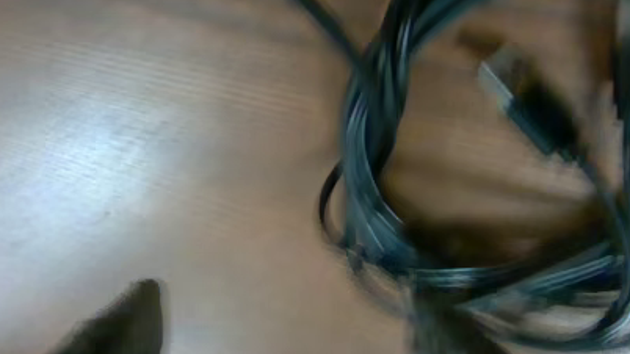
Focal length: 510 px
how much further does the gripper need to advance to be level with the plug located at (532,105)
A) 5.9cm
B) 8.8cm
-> A
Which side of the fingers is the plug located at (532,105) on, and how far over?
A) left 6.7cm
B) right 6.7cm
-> B
